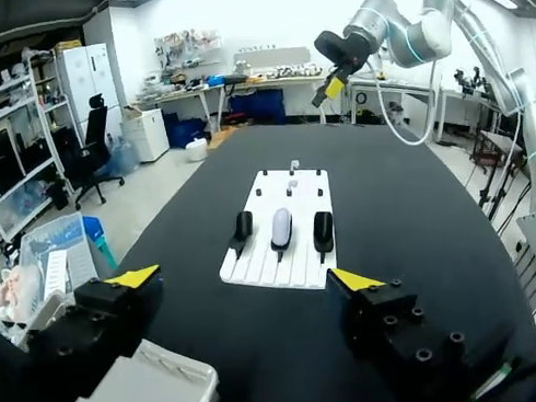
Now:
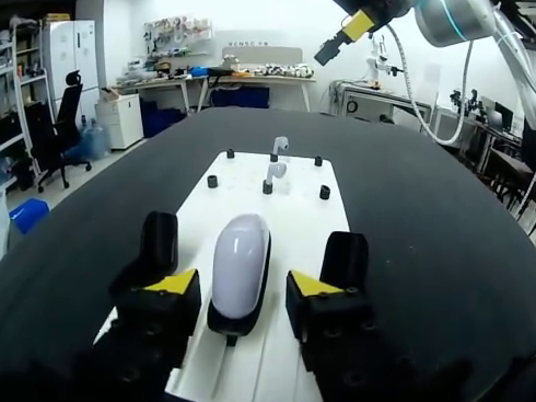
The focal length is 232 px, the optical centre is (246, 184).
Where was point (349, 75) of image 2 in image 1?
hidden
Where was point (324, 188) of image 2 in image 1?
[319, 190]
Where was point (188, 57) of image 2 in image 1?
[202, 67]
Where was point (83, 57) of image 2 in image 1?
[101, 79]
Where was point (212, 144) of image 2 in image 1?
[249, 163]
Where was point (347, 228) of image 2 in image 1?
[331, 211]
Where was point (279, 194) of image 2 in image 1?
[295, 195]
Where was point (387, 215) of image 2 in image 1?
[358, 202]
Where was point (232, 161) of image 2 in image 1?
[267, 177]
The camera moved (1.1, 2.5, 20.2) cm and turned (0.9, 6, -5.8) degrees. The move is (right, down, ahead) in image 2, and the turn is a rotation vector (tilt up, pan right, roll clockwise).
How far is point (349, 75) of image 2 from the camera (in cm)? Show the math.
Same point in image 1: hidden, so can't triangulate
Depth ≈ 249.1 cm
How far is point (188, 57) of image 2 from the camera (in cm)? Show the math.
Same point in image 1: (202, 67)
Lens distortion: too large to triangulate
Depth ≈ 286.7 cm
